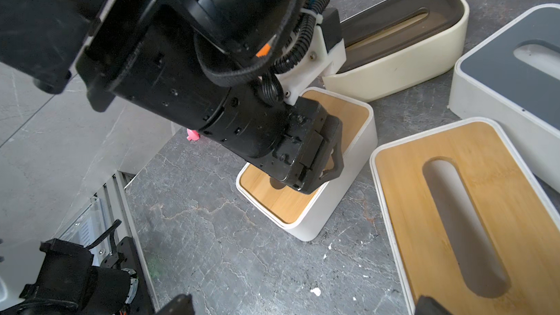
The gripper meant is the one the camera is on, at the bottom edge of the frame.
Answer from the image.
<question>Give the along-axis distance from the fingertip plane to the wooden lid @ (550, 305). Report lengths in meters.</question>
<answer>0.044</answer>
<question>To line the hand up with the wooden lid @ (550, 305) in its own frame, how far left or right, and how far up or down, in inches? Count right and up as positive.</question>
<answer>+6.6, -2.3</answer>
